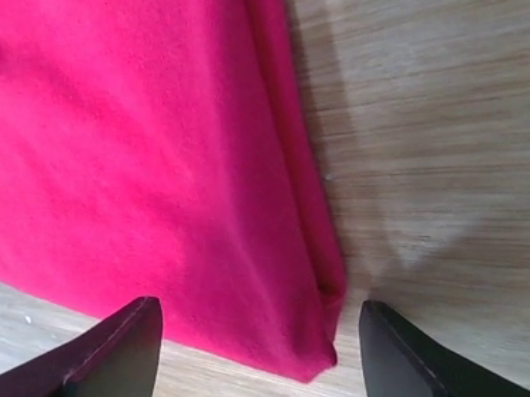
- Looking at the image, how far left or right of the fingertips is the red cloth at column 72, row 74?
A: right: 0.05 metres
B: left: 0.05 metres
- B
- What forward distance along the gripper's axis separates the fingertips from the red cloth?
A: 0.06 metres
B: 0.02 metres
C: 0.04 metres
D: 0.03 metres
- A
